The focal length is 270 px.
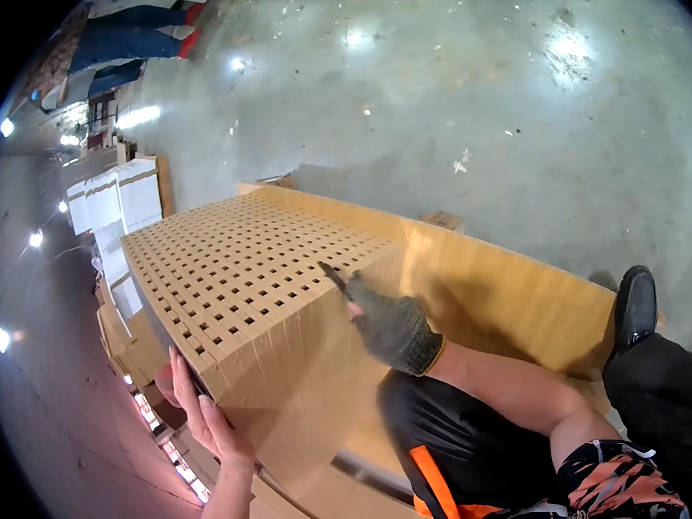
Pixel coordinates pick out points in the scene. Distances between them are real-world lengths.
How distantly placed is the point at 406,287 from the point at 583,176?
45.3 centimetres

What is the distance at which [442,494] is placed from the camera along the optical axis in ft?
0.772

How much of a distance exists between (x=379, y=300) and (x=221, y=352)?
183mm

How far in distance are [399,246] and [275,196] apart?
1.241 feet

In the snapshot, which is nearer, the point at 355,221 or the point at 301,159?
the point at 355,221

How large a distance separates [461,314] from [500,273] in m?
0.123

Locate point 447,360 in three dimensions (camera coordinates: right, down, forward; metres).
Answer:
(0.118, 0.119, 0.280)

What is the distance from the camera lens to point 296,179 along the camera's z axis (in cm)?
80.4

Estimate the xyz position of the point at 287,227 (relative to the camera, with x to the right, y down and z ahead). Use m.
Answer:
(-0.115, -0.063, 0.509)

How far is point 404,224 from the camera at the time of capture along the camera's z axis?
48.0 centimetres

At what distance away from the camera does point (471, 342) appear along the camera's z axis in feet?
1.579

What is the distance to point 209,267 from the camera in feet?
1.189

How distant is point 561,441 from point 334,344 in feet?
1.117

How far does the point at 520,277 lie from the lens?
375 millimetres

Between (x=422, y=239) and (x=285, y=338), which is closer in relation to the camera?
(x=285, y=338)

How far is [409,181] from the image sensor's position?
1.922 ft

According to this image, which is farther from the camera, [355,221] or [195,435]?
[355,221]

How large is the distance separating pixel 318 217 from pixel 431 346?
0.378 m

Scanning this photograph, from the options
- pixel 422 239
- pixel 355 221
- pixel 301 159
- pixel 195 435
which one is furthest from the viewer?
pixel 301 159

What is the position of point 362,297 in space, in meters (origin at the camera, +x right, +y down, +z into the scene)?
(0.019, 0.044, 0.310)

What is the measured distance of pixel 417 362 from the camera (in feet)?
0.943

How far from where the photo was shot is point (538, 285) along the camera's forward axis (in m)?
0.356

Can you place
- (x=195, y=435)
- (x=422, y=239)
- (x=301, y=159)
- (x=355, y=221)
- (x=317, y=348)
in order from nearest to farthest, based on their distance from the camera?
(x=195, y=435), (x=317, y=348), (x=422, y=239), (x=355, y=221), (x=301, y=159)
